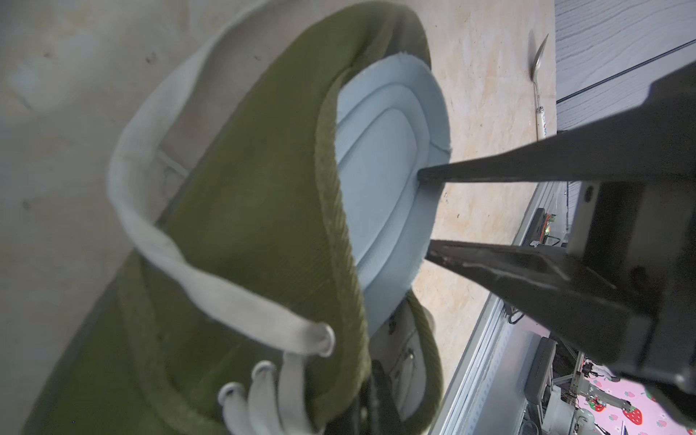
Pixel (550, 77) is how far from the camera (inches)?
15.6
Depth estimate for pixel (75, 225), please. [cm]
7.9
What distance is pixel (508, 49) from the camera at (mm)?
277
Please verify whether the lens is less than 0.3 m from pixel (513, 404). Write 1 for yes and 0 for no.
0
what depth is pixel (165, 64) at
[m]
0.087
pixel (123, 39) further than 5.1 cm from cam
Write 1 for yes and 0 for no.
1
